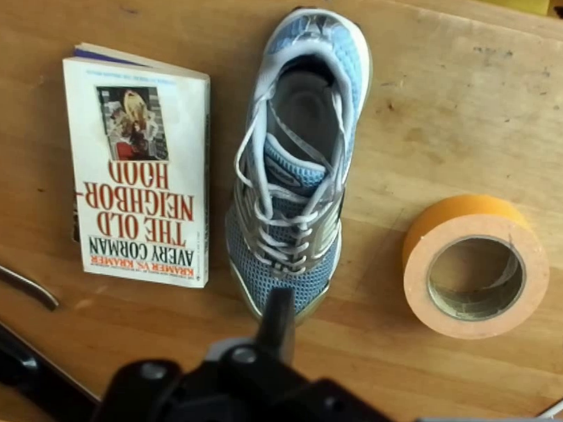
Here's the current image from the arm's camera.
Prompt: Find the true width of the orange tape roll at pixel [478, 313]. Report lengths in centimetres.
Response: About 11cm across.

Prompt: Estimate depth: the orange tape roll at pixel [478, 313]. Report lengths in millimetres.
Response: 443mm.

